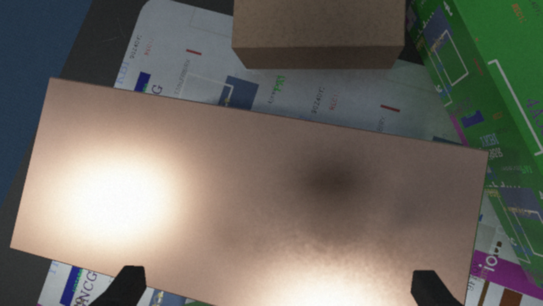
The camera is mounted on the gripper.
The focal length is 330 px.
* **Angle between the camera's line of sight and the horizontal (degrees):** 79
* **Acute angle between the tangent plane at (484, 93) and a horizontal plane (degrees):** 90
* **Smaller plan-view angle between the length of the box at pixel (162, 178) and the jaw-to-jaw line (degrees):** 11
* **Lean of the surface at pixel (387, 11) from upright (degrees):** 90
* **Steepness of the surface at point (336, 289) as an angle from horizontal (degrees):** 0
